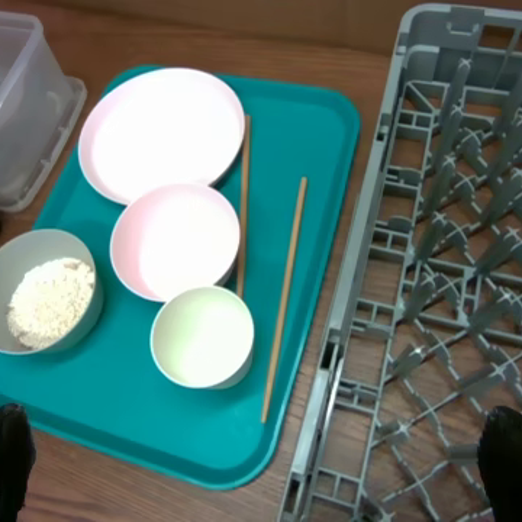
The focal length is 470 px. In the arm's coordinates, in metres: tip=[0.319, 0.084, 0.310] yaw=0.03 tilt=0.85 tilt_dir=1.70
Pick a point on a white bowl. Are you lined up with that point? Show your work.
White bowl: pixel (205, 326)
Where the gripper would land if lowered vertically: (292, 454)
Offset right in the picture ~ -0.064 m
Offset up in the picture ~ 0.089 m
Picture right, in the arm's axes = (cos(yaw), sin(yaw)) = (cos(0.03), sin(0.03)) = (1.000, 0.030)
Picture up, in the arm's axes = (-sin(yaw), cos(yaw)) = (-0.030, 1.000)
Move = offset right * picture right + offset up * picture up = -0.064 * (1.000, 0.030) + 0.089 * (-0.030, 1.000) = (-0.067, 0.087) m
Target = tip + move = (0.319, 0.084) + (-0.067, 0.087) = (0.252, 0.171) m
Length of the move = sqrt((-0.067)**2 + 0.087**2) = 0.110 m
Lined up (within 0.02 m)? 0.110 >= 0.02, so no
